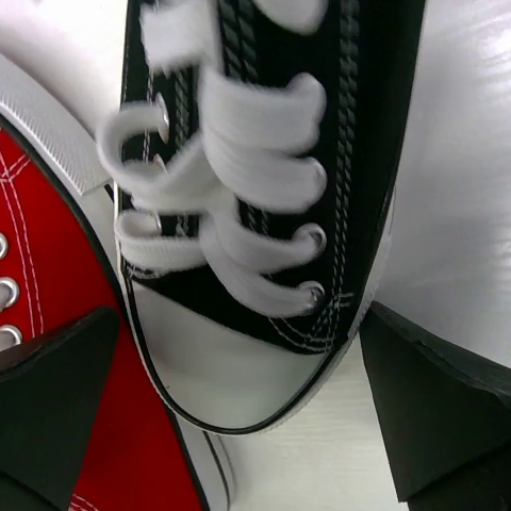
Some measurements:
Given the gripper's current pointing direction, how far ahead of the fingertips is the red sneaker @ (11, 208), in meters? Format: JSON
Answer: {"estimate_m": 0.021}
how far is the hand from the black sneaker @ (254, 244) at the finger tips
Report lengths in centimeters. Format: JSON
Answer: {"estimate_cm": 5.8}
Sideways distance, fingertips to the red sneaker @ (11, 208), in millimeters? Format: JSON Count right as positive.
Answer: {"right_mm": -74}
